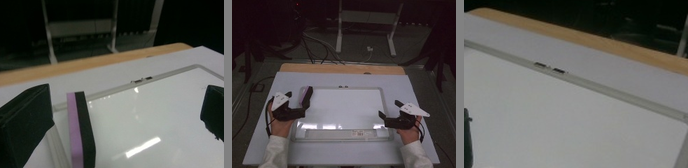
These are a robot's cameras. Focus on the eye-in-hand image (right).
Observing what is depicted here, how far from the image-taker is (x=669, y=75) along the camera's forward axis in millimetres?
384

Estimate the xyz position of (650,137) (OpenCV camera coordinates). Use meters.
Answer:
(0.078, 0.055, 0.266)

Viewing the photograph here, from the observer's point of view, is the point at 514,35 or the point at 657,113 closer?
the point at 657,113

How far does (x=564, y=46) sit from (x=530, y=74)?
118 mm

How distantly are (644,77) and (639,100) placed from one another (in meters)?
0.073

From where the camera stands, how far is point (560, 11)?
159.7cm

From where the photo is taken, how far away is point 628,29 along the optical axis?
2010 mm

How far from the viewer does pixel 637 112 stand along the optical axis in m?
0.299

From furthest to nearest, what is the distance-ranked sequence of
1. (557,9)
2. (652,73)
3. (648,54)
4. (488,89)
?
1. (557,9)
2. (648,54)
3. (652,73)
4. (488,89)

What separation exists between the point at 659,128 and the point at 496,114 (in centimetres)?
18.4

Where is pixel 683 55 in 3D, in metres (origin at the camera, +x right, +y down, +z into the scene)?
(0.694, -0.179, 1.679)

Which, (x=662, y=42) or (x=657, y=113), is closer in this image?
(x=657, y=113)

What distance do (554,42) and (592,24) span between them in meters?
1.350

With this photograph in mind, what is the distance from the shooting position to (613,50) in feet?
1.614

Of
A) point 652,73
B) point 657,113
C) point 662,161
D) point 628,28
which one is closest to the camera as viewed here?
point 662,161

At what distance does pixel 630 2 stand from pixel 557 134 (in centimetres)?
180.2

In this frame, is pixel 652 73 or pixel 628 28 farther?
pixel 628 28

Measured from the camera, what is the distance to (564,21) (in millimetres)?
1651

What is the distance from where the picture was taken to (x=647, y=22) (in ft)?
6.015

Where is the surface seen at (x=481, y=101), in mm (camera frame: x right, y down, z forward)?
(-118, 22, 312)

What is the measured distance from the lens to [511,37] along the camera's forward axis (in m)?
0.495

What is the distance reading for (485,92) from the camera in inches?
12.92

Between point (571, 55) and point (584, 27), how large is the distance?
4.439 feet
